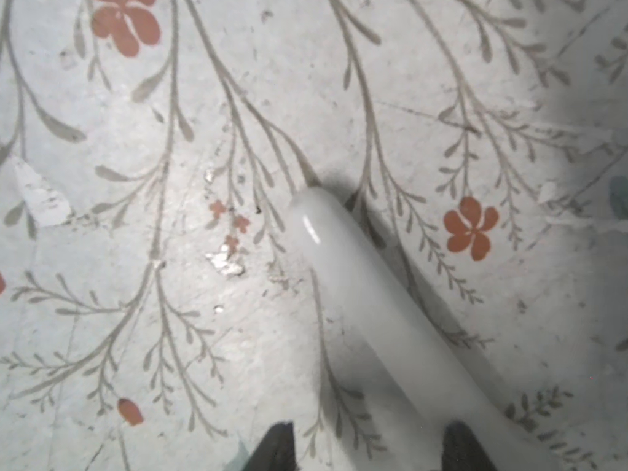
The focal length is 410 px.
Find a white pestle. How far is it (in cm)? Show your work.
Pixel: (381, 309)
Opposite edges: (400, 387), (448, 346)
Size in the image = sqrt((448 - 400)^2 + (387 - 346)^2) = 63 px
Physical size: about 1.5 cm
Distance from the camera = focal length * physical size / size in the image = 410 * 1.5 / 63 = 9.8 cm
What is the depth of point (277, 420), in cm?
11.3
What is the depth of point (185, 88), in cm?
9.1
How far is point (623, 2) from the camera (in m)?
0.089
